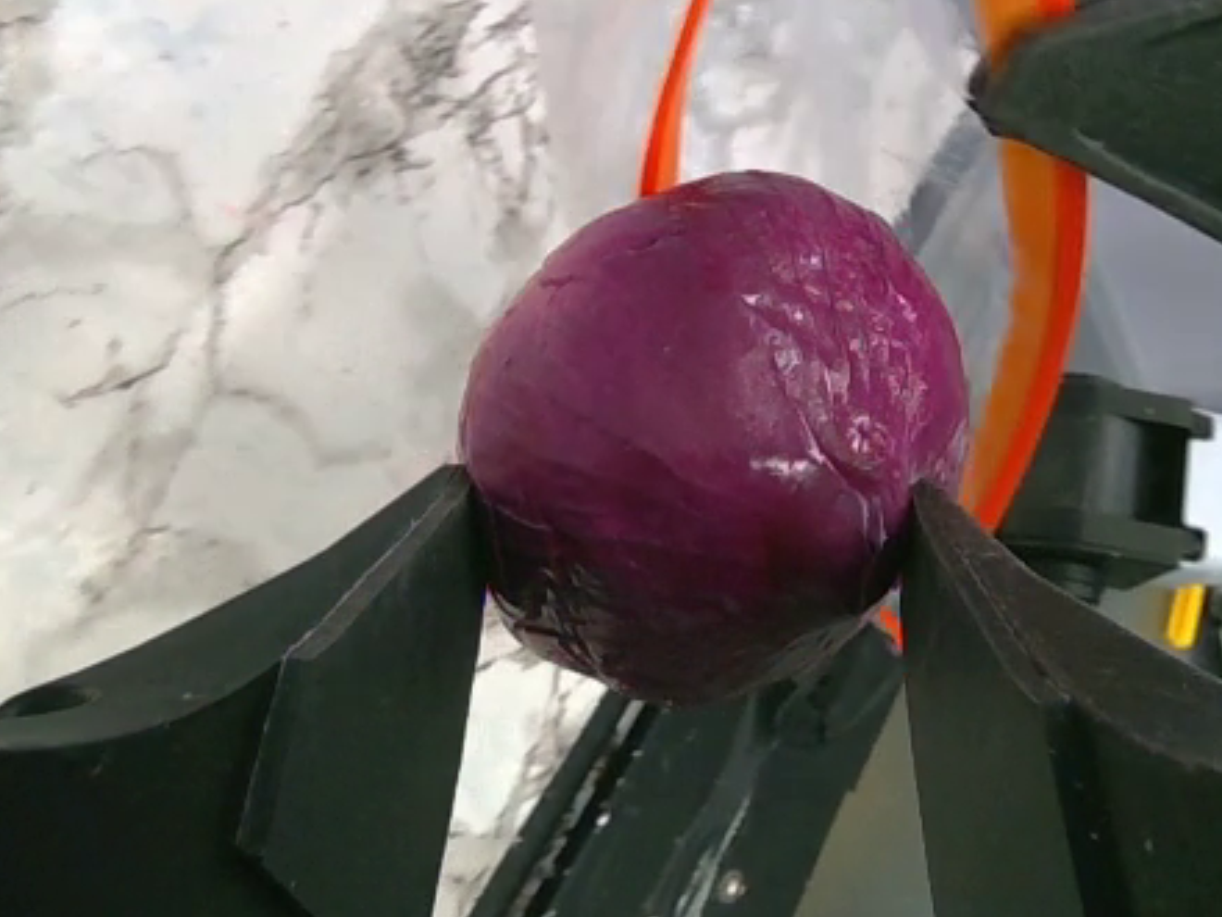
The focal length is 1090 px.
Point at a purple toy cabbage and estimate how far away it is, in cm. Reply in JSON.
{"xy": [712, 426], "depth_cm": 12.5}
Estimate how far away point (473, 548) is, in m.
0.133
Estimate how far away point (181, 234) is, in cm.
29.0
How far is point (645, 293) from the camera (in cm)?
13.0
